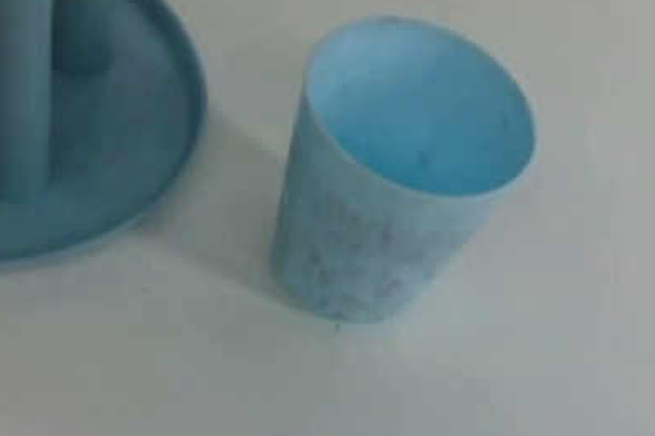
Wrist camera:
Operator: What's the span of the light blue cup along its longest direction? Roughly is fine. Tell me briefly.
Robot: Around 4 inches long.
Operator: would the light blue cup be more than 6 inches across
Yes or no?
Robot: No
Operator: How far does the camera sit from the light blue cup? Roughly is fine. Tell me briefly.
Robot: About 15 inches from the camera.
